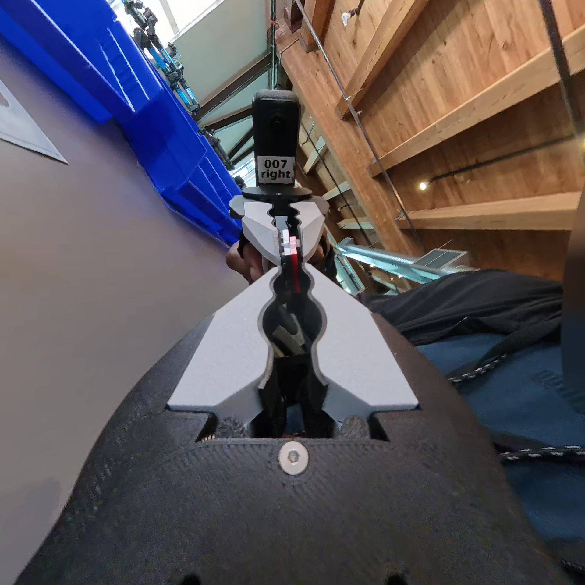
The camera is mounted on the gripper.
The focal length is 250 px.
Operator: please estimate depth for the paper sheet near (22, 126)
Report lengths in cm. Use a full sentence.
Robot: The camera is separated from the paper sheet near (22, 126) by 19.7 cm.
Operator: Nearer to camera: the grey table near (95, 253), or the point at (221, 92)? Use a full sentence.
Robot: Comparing the grey table near (95, 253) with the point at (221, 92), the nearer to the camera is the grey table near (95, 253).
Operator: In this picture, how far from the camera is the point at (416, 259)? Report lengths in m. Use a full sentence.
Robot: The distance from the camera to the point at (416, 259) is 4.221 m.
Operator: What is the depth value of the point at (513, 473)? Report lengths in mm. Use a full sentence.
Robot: Looking through the camera, the point at (513, 473) is about 171 mm away.
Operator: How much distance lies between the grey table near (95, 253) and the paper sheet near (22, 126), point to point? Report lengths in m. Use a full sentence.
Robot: The grey table near (95, 253) and the paper sheet near (22, 126) sit about 0.124 m from each other.
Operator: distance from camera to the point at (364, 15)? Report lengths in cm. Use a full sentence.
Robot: Measured from the camera, the point at (364, 15) is 315.9 cm away.
